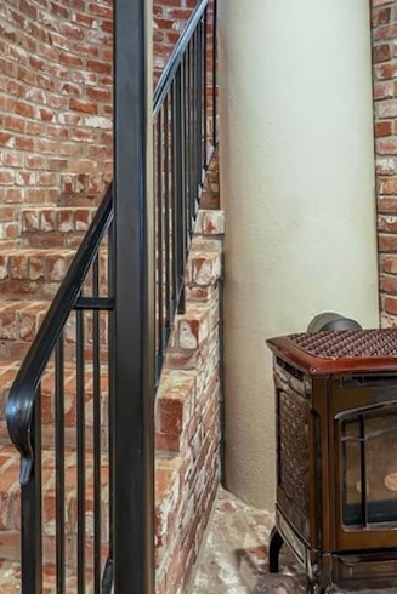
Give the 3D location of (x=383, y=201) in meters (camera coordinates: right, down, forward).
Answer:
(0.77, -0.41, 2.67)

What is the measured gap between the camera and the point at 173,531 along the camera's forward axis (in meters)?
1.75

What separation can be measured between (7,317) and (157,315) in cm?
68

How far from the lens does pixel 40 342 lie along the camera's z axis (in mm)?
1109

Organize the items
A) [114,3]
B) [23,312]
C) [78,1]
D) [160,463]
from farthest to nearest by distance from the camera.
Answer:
[78,1] → [23,312] → [160,463] → [114,3]

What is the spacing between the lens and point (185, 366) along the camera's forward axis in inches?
83.1

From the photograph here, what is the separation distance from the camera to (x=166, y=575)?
1.69m

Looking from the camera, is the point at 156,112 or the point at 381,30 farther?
the point at 381,30

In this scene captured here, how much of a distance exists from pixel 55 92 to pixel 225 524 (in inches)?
83.5

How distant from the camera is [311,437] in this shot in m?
1.78

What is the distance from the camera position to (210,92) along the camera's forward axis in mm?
3335

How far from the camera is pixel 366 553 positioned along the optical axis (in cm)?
182

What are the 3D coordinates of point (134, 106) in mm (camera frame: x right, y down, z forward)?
(-129, -383, 1225)

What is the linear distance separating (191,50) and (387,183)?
98cm

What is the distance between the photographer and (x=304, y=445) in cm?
186

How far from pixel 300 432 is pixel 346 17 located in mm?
1585

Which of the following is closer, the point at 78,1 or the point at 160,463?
the point at 160,463

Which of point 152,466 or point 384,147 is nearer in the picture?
point 152,466

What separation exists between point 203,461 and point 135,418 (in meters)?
1.12

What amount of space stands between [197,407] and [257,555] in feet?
1.81

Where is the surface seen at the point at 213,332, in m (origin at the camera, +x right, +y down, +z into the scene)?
(0.05, 0.13, 2.49)

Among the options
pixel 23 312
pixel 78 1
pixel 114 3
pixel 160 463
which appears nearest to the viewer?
pixel 114 3

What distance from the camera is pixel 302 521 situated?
1.88m
